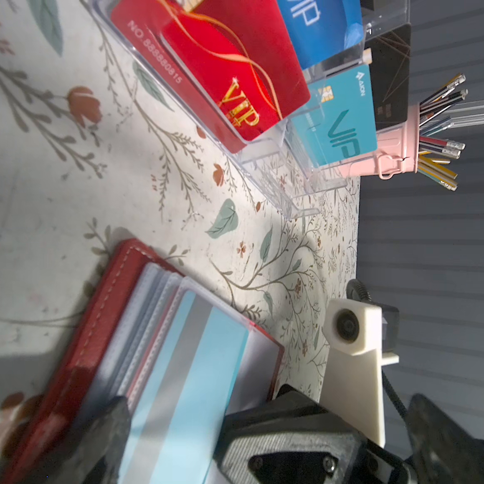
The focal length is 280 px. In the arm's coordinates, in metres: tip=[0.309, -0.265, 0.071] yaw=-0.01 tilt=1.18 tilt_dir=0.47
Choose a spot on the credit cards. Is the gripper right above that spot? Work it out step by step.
Credit cards: pixel (212, 368)
Spot straight below the gripper: (163, 386)
Gap right in the image ≈ 0.030 m
Gap up in the image ≈ -0.004 m
Image right, in the arm's axes = (cos(yaw), sin(yaw)) = (cos(-0.01), sin(-0.01)) = (1.000, -0.010)
Image up, in the arm's axes = (-sin(yaw), cos(yaw)) = (0.010, 1.000)
Move = gap right × image right + gap up × image up = 0.030 × (1.000, -0.010) + (-0.004) × (0.010, 1.000) = (0.030, -0.004) m
Goal = tip + move = (0.309, -0.265) + (0.030, -0.004) = (0.339, -0.269) m
Distance to move = √(0.030² + (-0.004)²) = 0.030 m
Lined up (within 0.02 m)? 0.030 ≥ 0.02, so no
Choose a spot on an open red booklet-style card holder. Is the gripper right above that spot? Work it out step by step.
Open red booklet-style card holder: pixel (99, 312)
Spot straight below the gripper: (163, 386)
Gap right in the image ≈ -0.019 m
Gap up in the image ≈ 0.031 m
Image right, in the arm's axes = (cos(yaw), sin(yaw)) = (cos(-0.01), sin(-0.01)) = (1.000, -0.010)
Image up, in the arm's axes = (-sin(yaw), cos(yaw)) = (0.010, 1.000)
Move = gap right × image right + gap up × image up = -0.019 × (1.000, -0.010) + 0.031 × (0.010, 1.000) = (-0.019, 0.031) m
Goal = tip + move = (0.309, -0.265) + (-0.019, 0.031) = (0.290, -0.234) m
Distance to move = √((-0.019)² + 0.031²) = 0.036 m
Lined up (within 0.02 m)? 0.036 ≥ 0.02, so no
